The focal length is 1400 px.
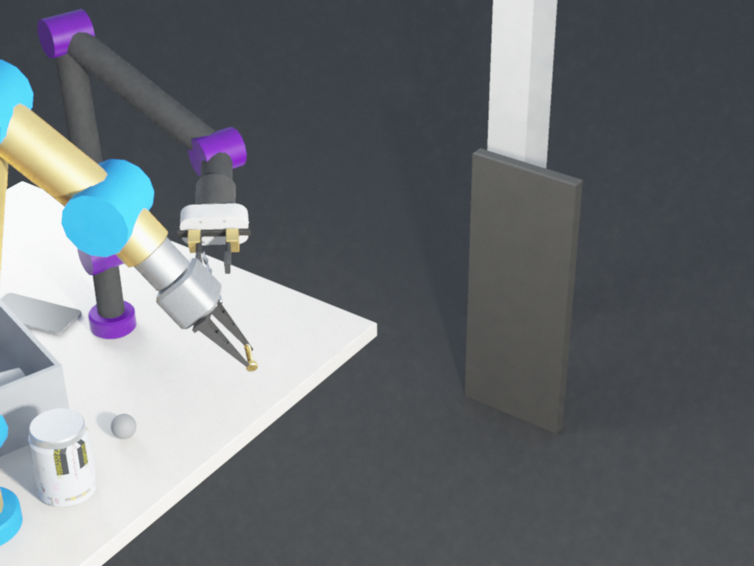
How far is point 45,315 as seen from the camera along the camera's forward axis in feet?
8.090

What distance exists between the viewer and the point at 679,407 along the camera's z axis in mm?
3617

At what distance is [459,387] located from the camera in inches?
145.50

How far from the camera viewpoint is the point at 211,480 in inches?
133.76

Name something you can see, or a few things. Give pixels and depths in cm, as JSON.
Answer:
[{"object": "jar", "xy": [62, 458], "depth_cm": 200.8}, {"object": "ball", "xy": [124, 426], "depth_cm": 216.9}]

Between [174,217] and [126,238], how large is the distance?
2.822 m

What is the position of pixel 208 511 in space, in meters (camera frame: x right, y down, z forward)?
(-0.399, 0.540, 3.307)

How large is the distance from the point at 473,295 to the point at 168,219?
1.331m

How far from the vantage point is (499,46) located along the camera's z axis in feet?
11.235

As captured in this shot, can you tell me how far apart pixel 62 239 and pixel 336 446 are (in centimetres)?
107.1

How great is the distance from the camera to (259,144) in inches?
190.80

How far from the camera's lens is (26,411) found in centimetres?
215.3

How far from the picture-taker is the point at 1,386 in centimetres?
211.3

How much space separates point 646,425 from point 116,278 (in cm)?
167.4

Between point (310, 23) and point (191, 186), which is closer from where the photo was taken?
point (191, 186)

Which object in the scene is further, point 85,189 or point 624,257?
point 624,257

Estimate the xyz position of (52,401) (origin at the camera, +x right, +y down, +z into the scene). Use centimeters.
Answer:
(-50.4, 18.4, 217.5)

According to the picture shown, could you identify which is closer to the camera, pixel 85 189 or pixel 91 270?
pixel 85 189
